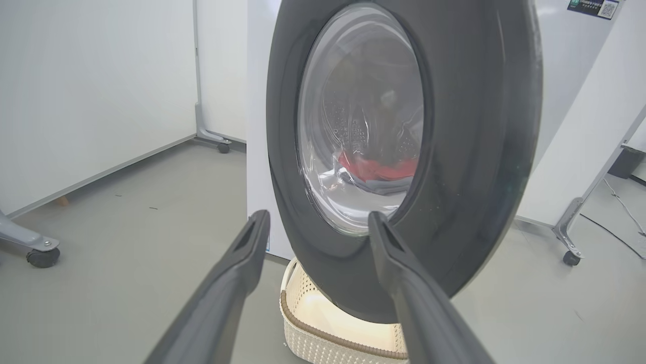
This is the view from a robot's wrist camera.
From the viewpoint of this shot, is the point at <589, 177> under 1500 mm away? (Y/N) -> Y
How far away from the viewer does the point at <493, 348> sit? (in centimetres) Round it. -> 61 cm
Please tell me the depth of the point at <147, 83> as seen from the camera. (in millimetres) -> 949 mm
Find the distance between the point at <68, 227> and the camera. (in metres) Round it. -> 0.71 m
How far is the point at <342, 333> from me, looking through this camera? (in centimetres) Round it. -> 58 cm
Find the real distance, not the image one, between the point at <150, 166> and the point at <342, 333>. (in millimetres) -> 1068 mm
